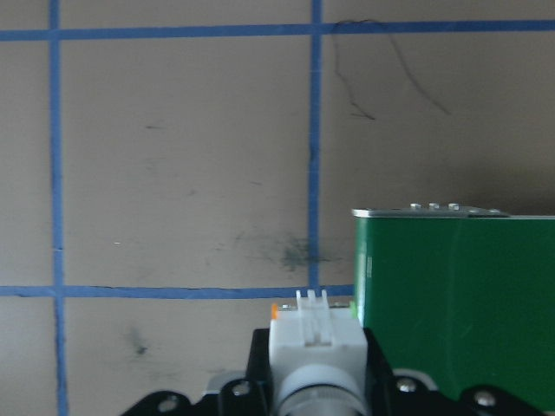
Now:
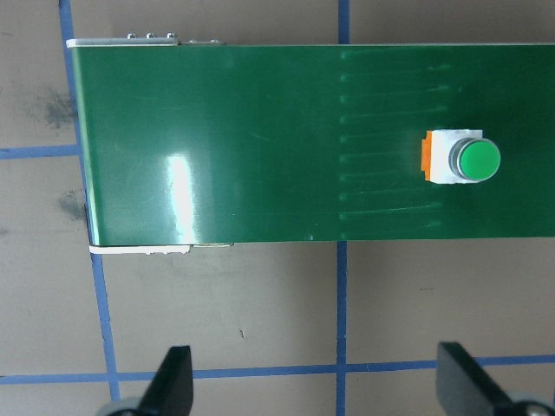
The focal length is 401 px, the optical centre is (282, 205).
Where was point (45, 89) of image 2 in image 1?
[285, 234]
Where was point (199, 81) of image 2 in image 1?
[484, 252]
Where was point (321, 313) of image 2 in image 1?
out of view
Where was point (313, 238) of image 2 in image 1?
out of view
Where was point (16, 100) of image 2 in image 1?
[255, 244]
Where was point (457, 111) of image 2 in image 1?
out of view
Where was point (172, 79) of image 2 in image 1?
[457, 249]
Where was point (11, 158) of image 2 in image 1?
[242, 298]
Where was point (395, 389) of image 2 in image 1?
out of view
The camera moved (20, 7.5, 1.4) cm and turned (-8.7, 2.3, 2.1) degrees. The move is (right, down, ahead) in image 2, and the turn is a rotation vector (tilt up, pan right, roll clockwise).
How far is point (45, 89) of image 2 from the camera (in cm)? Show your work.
In image 1: (285, 234)
Lens distortion: small
Without the rotation = (285, 234) rotated by (8.7, -2.3, -2.1) degrees = (269, 173)
Parallax in x = 269 − 45 = 224 px
Pixels from centre = 269 − 282 = -13 px
Depth = (focal length × move right − pixels from centre × move ahead) / parallax = (401 × 20 − (-13) × 1.4) / 224 = (8020 − (-18.2)) / 224 = 8038.2 / 224 = 35.9 cm
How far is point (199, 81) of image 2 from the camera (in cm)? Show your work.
In image 1: (484, 252)
Lens distortion: small
Without the rotation = (484, 252) rotated by (8.7, -2.3, -2.1) degrees = (464, 184)
Parallax in x = 464 − 199 = 265 px
Pixels from centre = 464 − 282 = 182 px
Depth = (focal length × move right − pixels from centre × move ahead) / parallax = (401 × 20 − 182 × 1.4) / 265 = (8020 − 254.8) / 265 = 7765.2 / 265 = 29.3 cm
